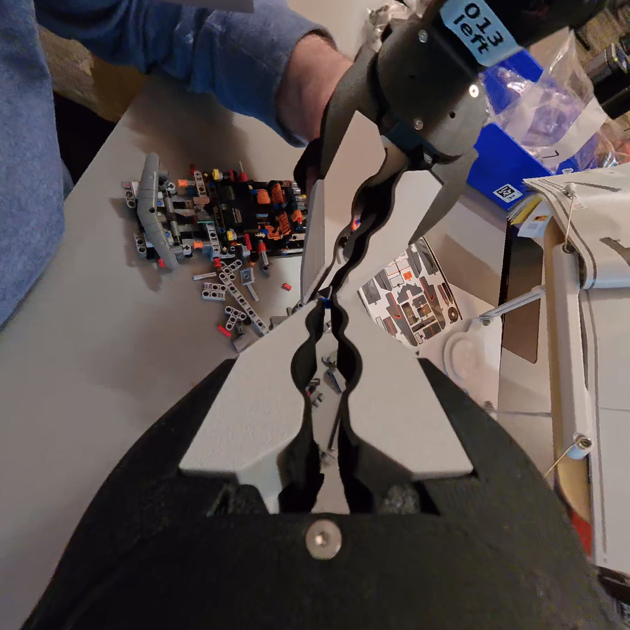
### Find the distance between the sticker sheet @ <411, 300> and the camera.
approximately 43.6 centimetres

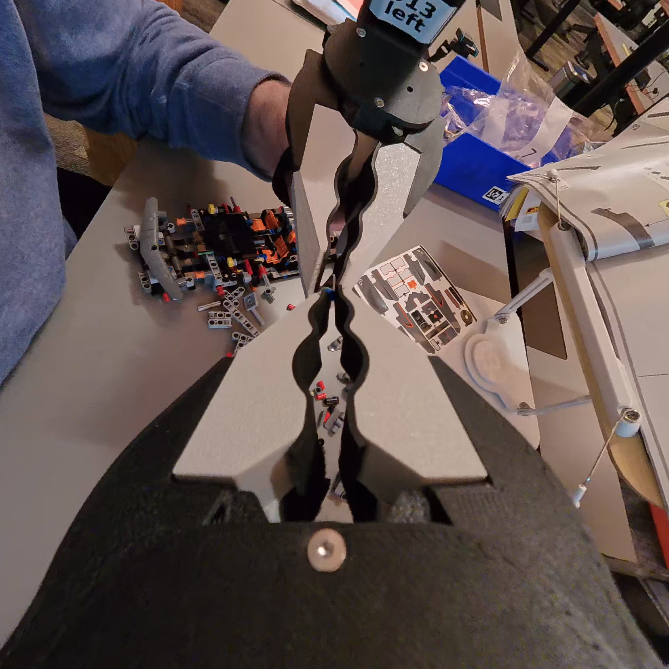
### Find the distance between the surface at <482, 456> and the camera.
approximately 6.9 centimetres

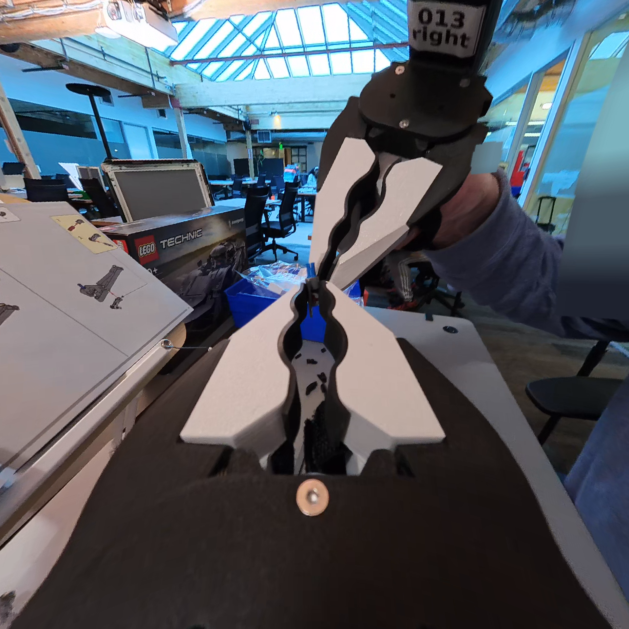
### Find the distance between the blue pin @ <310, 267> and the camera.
approximately 15.7 centimetres

